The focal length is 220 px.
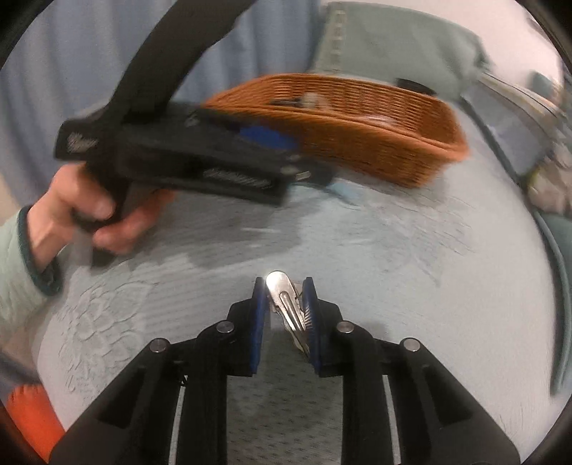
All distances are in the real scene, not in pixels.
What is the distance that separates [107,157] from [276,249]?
0.384 ft

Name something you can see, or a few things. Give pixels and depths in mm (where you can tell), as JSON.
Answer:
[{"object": "blue curtain", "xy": [72, 54]}, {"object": "bedspread", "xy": [411, 286], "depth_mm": 123}, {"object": "basket", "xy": [375, 118]}, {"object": "silver hair clip", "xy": [286, 304], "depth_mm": 115}]

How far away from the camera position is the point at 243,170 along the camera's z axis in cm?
8.9

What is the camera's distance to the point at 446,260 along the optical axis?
133 mm

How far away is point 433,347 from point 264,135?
0.657 feet

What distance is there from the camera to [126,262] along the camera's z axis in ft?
0.499

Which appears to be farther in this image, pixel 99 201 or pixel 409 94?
pixel 409 94

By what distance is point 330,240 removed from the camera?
0.152 meters

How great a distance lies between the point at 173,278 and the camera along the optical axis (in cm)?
14.0

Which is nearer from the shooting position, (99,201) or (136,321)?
(99,201)

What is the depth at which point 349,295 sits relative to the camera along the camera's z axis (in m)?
0.124

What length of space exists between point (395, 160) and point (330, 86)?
0.207 m

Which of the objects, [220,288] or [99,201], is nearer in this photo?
[99,201]

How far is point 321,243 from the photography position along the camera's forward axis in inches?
5.94

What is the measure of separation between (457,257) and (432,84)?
0.995m

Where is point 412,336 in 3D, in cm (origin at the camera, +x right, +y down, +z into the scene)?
(7.4, 6.1, 10.2)

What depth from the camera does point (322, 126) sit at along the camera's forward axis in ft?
0.534

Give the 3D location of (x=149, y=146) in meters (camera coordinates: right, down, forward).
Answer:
(-0.052, -0.033, 0.068)
